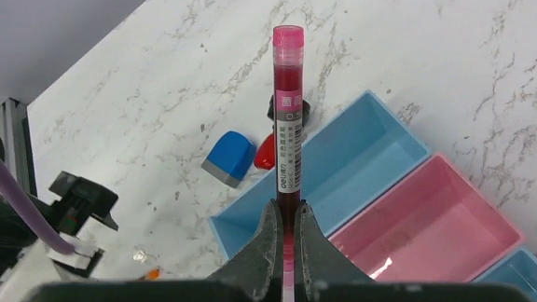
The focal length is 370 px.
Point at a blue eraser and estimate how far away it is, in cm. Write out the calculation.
Location: (228, 158)
Endpoints: (217, 179), (245, 137)
Size in pixels = √((245 − 217)² + (179 − 137)²) = 50 px
Real size ≈ 5.2 cm
Distance from the camera = focal length × real size / size in pixels = 370 × 5.2 / 50 = 38.5 cm
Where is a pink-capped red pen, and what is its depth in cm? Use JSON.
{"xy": [289, 125], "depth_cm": 11.7}
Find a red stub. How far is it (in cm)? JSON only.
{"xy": [266, 153], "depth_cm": 35.1}
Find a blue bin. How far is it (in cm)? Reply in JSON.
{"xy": [353, 161], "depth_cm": 34.1}
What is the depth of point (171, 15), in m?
0.537
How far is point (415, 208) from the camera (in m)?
0.300
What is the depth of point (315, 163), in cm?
31.6
